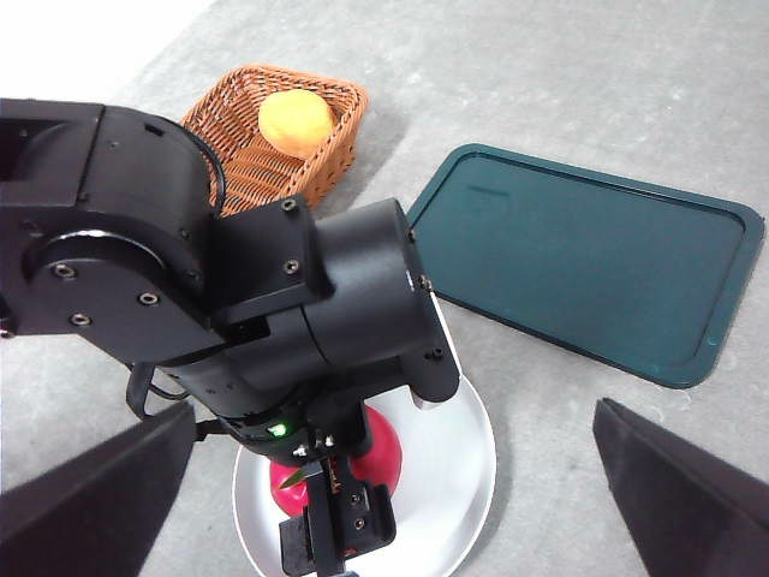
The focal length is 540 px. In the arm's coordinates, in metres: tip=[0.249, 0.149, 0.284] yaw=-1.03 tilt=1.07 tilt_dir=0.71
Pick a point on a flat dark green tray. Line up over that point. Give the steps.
Flat dark green tray: at (589, 259)
Where the gripper would land: below the picture
Error right in the picture ≈ 0.086 m
Error up in the picture ≈ 0.231 m
Picture right, in the arm's axes = (cos(yaw), sin(yaw)) = (cos(-1.03), sin(-1.03)) = (0.515, -0.857)
Picture up, in the arm's axes = (-sin(yaw), cos(yaw)) = (0.857, 0.515)
Move = error right × picture right + error up × picture up = 0.086 × (0.515, -0.857) + 0.231 × (0.857, 0.515) = (0.242, 0.045) m
New position = tip + move = (0.249, 0.149) + (0.242, 0.045) = (0.491, 0.194) m
Distance to move = √(0.242² + 0.045²) = 0.246 m
Already lined up (within 0.02 m)? 0.246 ≥ 0.02, so no
